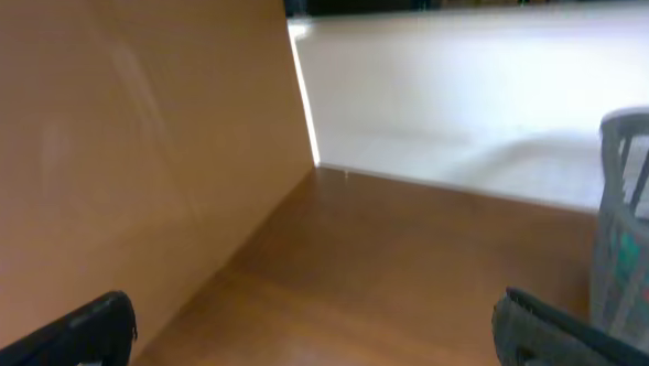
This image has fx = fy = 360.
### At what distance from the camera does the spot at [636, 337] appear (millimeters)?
441 mm

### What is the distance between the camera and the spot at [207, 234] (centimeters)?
71.8 cm

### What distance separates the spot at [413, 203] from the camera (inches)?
33.4 in

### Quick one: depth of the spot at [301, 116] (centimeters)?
93.8 cm

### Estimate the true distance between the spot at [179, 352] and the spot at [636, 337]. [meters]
0.667 m

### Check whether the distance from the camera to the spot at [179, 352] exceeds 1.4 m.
no

